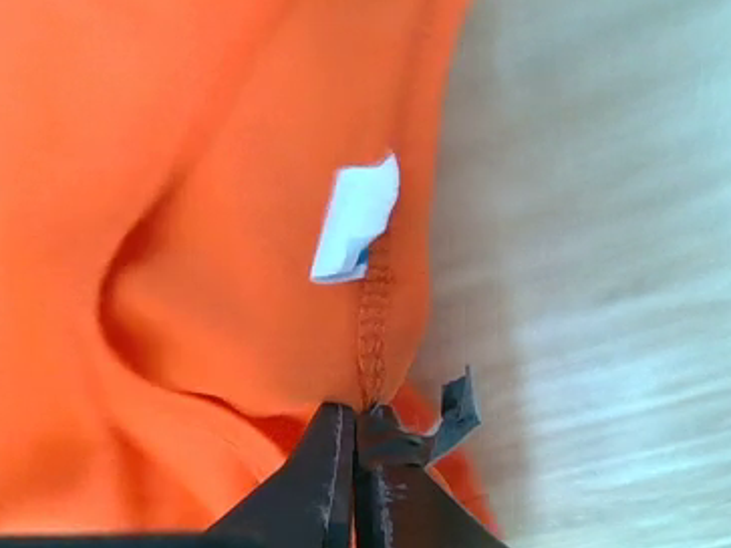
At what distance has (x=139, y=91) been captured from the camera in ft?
0.783

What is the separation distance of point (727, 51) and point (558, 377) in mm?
101

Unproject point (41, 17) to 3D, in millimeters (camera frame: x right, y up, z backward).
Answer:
(-97, 76, -240)

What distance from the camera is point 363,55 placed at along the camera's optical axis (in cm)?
22.0

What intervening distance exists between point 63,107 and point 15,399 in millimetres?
108

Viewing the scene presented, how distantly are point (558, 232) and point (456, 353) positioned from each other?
4.9cm

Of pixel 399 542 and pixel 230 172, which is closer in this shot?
pixel 399 542

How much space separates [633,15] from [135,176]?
151mm

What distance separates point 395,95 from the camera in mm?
220

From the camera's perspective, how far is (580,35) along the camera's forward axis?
0.215 metres

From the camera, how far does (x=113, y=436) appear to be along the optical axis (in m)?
0.275

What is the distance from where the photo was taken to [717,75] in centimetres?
20.8

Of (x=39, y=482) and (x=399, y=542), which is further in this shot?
(x=39, y=482)

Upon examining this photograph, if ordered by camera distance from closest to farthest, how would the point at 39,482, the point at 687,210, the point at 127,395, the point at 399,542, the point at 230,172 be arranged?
the point at 399,542
the point at 687,210
the point at 230,172
the point at 127,395
the point at 39,482

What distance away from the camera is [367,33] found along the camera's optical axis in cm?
21.9

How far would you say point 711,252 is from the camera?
0.719 feet

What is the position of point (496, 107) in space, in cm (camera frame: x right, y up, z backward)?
(3.7, 4.6, -22.5)
